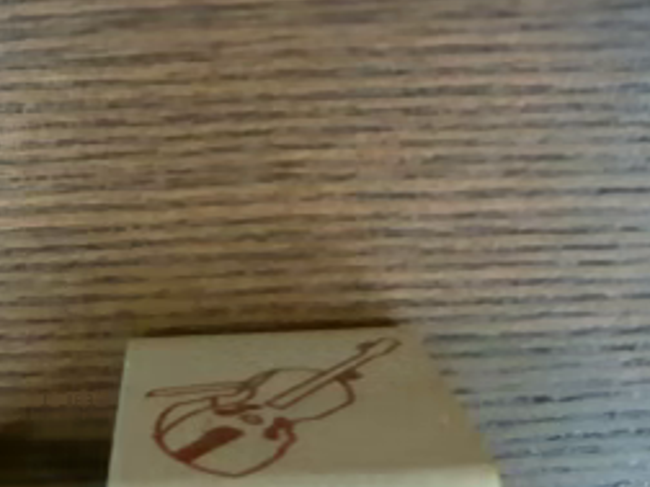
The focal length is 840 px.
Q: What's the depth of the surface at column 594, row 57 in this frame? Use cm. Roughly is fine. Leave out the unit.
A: 9
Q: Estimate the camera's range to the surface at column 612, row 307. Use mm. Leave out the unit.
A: 98
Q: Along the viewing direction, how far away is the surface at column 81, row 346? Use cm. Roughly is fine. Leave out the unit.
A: 9
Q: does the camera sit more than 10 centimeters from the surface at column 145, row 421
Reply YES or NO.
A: NO
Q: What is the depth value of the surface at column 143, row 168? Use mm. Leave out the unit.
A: 85
